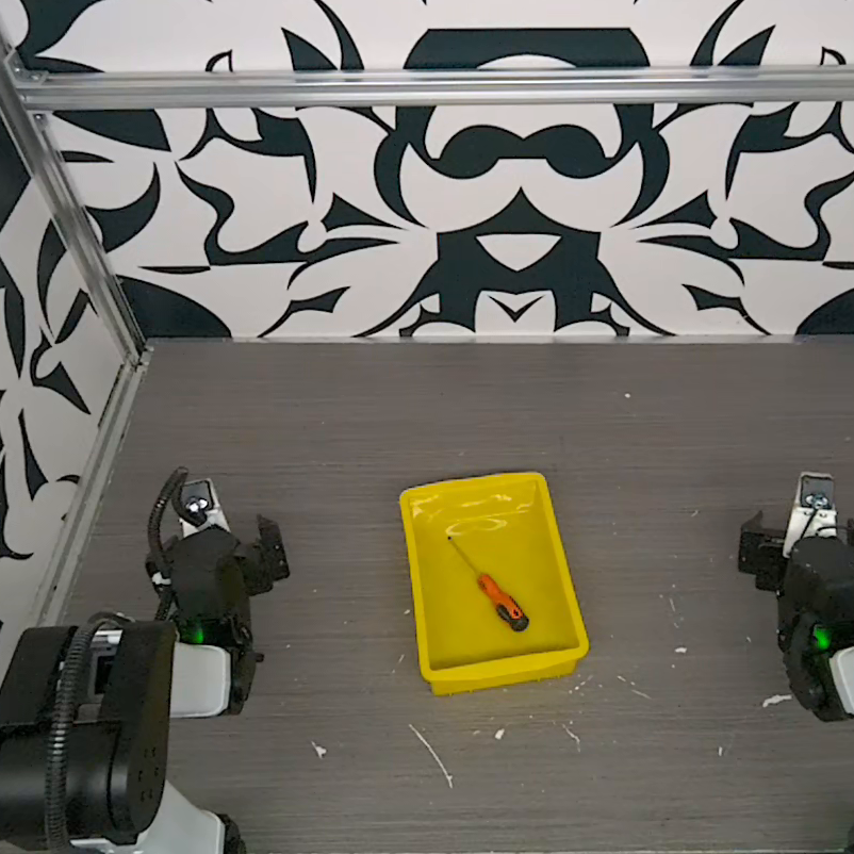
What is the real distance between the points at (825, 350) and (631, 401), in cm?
32.9
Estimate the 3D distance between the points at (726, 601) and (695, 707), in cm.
13.2
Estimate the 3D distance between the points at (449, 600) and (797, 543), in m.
0.40
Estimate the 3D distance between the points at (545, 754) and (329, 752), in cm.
22.8
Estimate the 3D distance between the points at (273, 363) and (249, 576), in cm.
48.0
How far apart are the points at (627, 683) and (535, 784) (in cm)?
15.3
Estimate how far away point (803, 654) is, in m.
0.75
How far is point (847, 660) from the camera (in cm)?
68.6
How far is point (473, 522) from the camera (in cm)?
101.7
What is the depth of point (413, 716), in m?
0.89
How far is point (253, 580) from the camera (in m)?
0.88
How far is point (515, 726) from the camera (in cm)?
87.1
